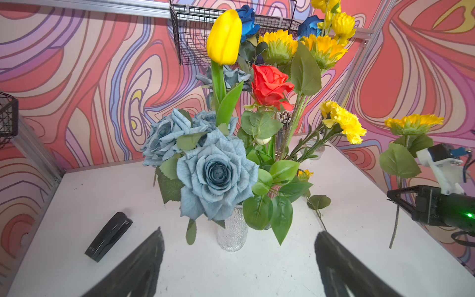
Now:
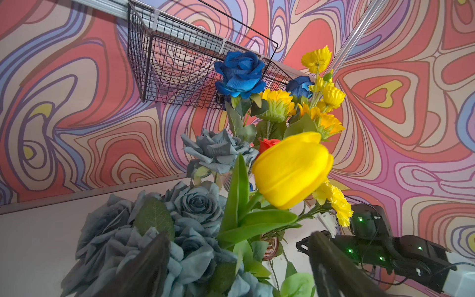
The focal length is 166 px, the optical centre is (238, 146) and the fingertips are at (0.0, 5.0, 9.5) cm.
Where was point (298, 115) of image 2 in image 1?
[298, 49]
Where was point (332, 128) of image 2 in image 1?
[331, 50]
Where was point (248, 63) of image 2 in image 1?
[242, 13]
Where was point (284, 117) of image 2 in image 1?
[288, 55]
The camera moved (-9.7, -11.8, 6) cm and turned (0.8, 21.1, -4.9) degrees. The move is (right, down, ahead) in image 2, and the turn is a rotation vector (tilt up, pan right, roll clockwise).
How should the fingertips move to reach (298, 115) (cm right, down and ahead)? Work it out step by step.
In image 1: (298, 49)
Lens distortion: small
Without the rotation = (298, 49) rotated by (-0.8, -21.1, 4.9) degrees = (242, 61)
Shift in x = 242 - 298 = -56 px
Pixels from centre = 242 - 238 = 4 px
Depth = (focal length × move right - pixels from centre × move ahead) / shift = (166 × (-9.7) - 4 × 6) / (-56) = (-1610.2 - 24) / (-56) = -1634.2 / (-56) = 29.2 cm
Right of the camera ≈ 10.6 cm
Down from the camera ≈ -5.0 cm
Offset = (right, down, depth) - fingertips = (10.6, -5.0, 29.2) - (0.0, 5.0, 9.5) = (10.6, -10.0, 19.7) cm
Between the fingers? no
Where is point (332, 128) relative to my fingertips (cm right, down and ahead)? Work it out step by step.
In image 1: (331, 50)
Lens distortion: small
Without the rotation = (331, 50) rotated by (-0.8, -21.1, 4.9) degrees = (268, 70)
Shift in x = 268 - 332 = -64 px
Pixels from centre = 268 - 238 = 30 px
Depth = (focal length × move right - pixels from centre × move ahead) / shift = (166 × (-9.7) - 30 × 6) / (-64) = (-1610.2 - 180) / (-64) = -1790.2 / (-64) = 28.0 cm
Right of the camera ≈ 15.9 cm
Down from the camera ≈ -2.8 cm
Offset = (right, down, depth) - fingertips = (15.9, -2.8, 28.0) - (0.0, 5.0, 9.5) = (15.9, -7.8, 18.5) cm
Between the fingers? no
